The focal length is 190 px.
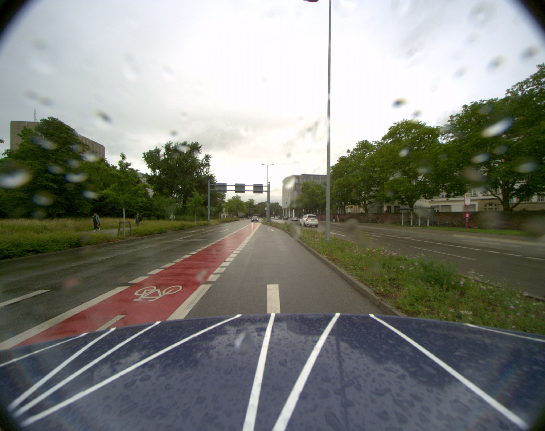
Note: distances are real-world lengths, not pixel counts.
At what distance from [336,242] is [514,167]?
23810mm

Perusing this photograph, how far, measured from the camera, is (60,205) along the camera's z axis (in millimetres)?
19415

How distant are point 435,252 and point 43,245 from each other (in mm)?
17389

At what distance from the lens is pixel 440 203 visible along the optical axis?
52857 millimetres

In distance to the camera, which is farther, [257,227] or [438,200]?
[438,200]

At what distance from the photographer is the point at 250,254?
854 cm

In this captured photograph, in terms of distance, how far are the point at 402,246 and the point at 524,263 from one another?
4.13 meters

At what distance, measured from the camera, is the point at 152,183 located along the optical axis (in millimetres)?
38805

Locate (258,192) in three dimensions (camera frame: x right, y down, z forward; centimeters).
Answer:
(-270, -468, 3524)

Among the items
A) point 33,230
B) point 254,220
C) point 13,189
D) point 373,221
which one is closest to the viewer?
point 33,230

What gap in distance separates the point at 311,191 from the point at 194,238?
200ft

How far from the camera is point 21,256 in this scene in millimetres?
7534

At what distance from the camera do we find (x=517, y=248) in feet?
34.6

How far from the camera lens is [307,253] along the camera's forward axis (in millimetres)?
8466

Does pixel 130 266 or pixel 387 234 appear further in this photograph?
pixel 387 234

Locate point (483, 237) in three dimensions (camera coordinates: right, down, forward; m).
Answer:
(15.79, 1.45, 14.37)

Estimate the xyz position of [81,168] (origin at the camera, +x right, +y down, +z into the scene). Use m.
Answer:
(-20.00, -5.09, 19.93)

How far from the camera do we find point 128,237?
1467 centimetres

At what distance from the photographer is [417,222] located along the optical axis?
32.1 metres

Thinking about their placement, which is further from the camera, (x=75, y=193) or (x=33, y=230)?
(x=75, y=193)

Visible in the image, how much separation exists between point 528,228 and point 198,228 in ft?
129

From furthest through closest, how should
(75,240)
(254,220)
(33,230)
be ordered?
(254,220) → (33,230) → (75,240)

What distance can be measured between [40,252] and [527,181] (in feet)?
119
